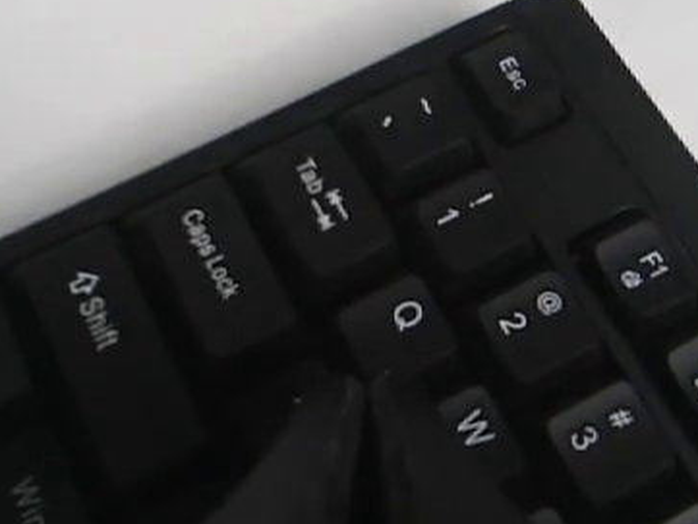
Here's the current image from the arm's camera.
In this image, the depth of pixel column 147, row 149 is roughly 17cm.
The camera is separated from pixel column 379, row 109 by 15cm.
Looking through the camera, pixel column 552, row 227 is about 15cm away.
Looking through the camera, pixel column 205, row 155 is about 15cm away.
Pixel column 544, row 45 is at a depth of 16cm.
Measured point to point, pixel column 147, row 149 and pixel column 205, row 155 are 2cm apart.
